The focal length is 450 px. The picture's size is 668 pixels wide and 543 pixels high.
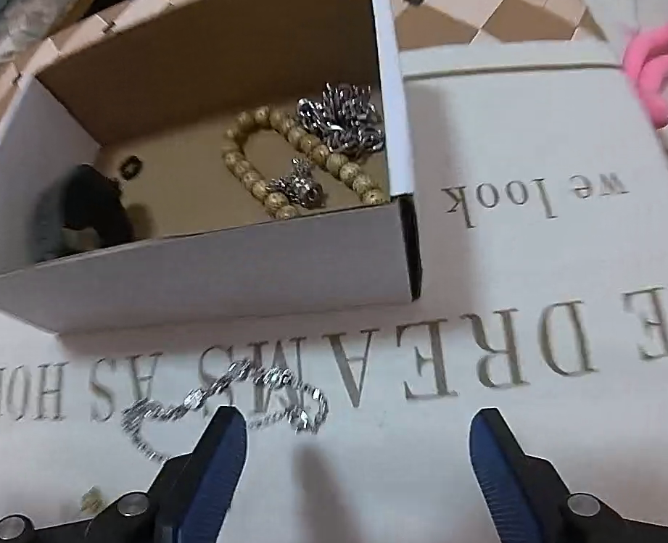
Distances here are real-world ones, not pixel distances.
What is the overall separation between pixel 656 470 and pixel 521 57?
0.668 feet

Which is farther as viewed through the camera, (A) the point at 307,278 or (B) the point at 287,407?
(B) the point at 287,407

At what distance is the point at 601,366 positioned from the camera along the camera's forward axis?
13.9 centimetres

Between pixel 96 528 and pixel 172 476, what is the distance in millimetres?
22

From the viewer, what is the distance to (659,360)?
13.4 centimetres

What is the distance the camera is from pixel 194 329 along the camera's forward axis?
7.01 inches

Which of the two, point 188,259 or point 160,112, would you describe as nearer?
point 188,259

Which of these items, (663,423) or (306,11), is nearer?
(663,423)

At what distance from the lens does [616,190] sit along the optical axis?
0.164 meters

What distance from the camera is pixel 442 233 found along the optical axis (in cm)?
17.2

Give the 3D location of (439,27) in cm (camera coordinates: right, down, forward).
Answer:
(5.8, -13.9, 22.1)

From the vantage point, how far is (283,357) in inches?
6.53

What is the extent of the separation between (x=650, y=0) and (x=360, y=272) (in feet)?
2.601

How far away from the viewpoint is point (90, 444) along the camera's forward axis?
0.553 feet

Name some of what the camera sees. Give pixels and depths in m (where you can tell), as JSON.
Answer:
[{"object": "heavy silver chain", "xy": [342, 116]}, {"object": "small silver trinket", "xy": [299, 188], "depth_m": 0.184}, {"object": "open white cardboard box", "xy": [186, 272], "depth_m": 0.129}, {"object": "small black ring", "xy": [131, 166]}, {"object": "dark band", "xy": [82, 214]}, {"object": "cloth-covered counter", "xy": [541, 272], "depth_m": 0.157}]

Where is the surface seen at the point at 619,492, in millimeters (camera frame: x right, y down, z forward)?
(100, 77, 120)

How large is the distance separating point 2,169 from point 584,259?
0.255m

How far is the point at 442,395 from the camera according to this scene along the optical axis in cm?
14.8
